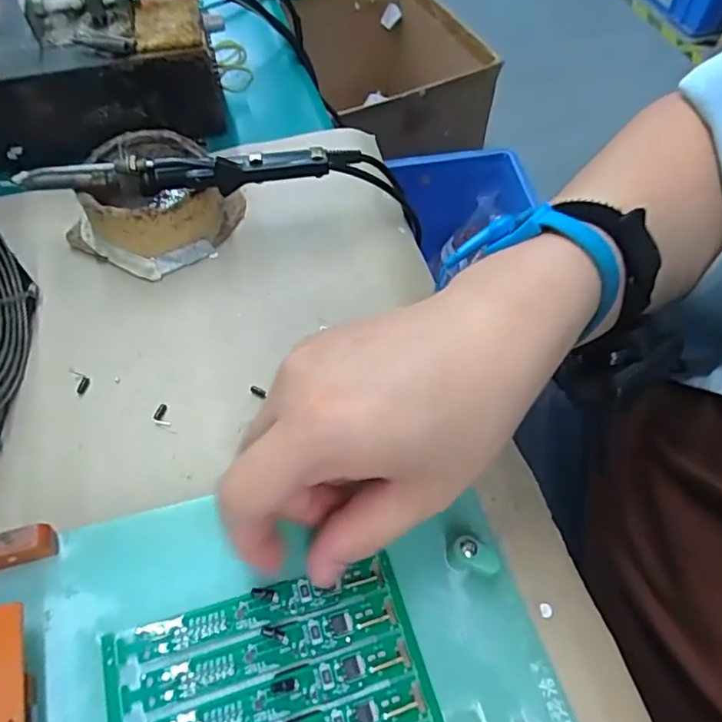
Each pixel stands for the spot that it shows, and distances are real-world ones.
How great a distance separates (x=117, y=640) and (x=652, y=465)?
0.289 meters

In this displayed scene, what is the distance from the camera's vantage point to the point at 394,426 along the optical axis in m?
0.197

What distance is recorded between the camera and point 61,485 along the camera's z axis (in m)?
0.288

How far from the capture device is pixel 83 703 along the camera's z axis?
0.687ft

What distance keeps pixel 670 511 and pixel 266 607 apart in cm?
22.2

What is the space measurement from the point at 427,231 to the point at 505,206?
0.555 feet

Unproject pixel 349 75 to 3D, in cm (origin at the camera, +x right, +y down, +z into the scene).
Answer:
(-3.1, -74.9, 148.1)

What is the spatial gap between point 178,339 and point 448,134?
101.5 centimetres

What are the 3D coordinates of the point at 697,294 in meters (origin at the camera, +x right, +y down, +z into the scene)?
(0.196, -0.039, 0.332)

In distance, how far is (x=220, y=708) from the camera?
0.709 feet

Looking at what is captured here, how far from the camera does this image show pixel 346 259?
1.196ft

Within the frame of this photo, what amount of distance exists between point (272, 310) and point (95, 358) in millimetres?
107

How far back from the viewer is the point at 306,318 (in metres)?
0.344

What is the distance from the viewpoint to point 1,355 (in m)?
0.304

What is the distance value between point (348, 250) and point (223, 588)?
21.7 cm

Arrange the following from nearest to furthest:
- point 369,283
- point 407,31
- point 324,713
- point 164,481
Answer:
point 324,713 → point 164,481 → point 369,283 → point 407,31

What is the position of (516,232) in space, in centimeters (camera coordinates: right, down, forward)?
(7.2, -6.0, 26.2)

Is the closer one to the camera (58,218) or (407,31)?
(58,218)

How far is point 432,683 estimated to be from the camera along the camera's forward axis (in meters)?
0.235

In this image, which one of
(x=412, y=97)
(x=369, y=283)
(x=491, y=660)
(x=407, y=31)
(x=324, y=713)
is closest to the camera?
(x=324, y=713)

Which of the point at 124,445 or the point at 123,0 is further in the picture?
the point at 123,0

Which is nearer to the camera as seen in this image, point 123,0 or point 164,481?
point 164,481

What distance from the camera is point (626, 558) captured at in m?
0.344
